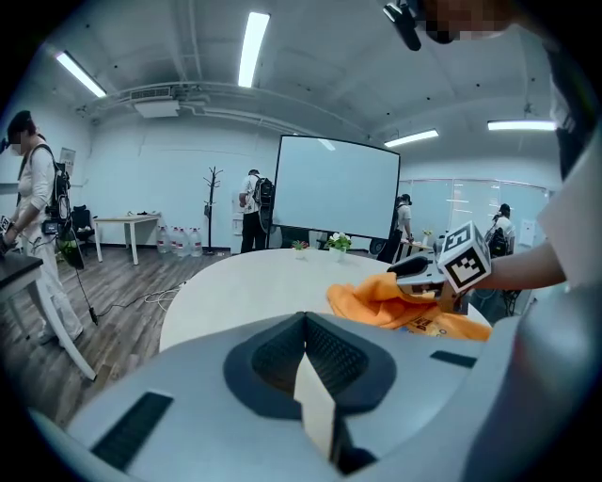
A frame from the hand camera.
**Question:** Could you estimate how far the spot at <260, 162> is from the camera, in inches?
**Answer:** Estimated at 110.2 inches.

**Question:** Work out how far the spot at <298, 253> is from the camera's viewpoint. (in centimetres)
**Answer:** About 68.6 centimetres.

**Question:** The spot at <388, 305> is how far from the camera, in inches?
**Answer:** 11.3 inches or so.

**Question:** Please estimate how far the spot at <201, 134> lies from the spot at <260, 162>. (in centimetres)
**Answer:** ~145.6 centimetres

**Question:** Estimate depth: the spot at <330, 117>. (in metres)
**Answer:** It's about 2.725 metres away.

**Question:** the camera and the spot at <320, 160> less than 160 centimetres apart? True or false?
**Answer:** True

